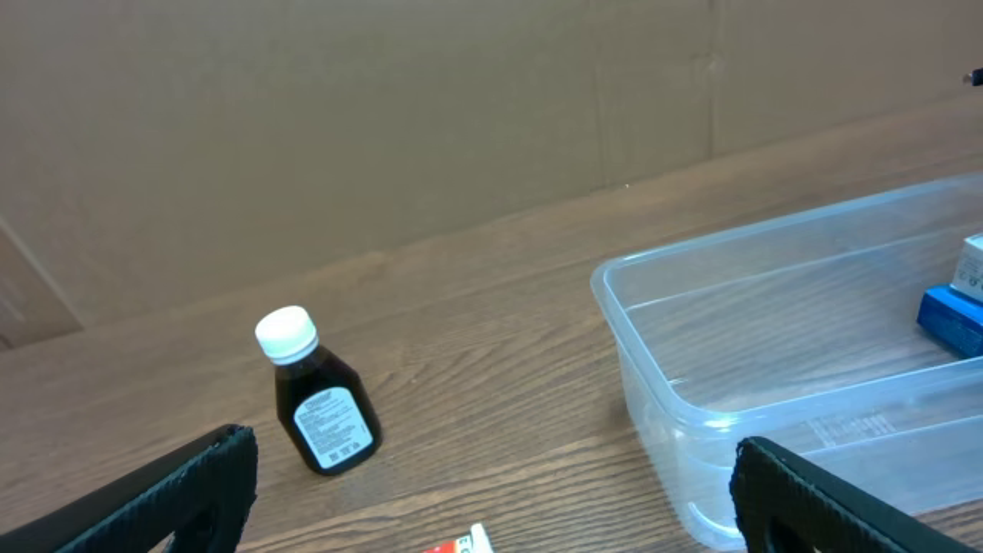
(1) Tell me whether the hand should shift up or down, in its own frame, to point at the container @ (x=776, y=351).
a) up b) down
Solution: b) down
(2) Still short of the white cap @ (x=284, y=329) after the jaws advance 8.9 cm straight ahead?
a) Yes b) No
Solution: a) Yes
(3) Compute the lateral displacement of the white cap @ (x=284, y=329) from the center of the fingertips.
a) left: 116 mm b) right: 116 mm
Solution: a) left: 116 mm
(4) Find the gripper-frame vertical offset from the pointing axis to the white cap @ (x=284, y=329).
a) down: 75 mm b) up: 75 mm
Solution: a) down: 75 mm
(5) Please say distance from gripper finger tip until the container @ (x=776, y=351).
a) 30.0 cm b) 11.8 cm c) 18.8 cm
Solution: a) 30.0 cm
